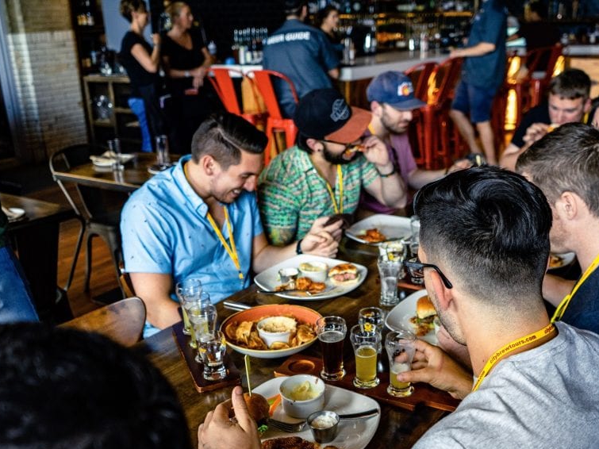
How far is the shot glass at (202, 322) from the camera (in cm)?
200.2
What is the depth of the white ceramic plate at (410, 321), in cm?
223.8
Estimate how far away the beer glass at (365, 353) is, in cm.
183.4
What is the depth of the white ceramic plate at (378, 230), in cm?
322.5
